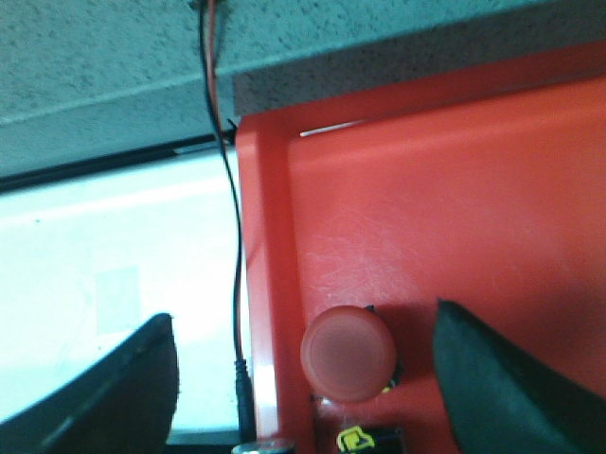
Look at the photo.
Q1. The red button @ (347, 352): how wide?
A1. 3.9 cm.

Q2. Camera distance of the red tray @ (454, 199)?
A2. 26.4 cm.

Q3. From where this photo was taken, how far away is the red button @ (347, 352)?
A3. 18.7 cm.

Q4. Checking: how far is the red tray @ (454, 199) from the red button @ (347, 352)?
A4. 12.2 cm.

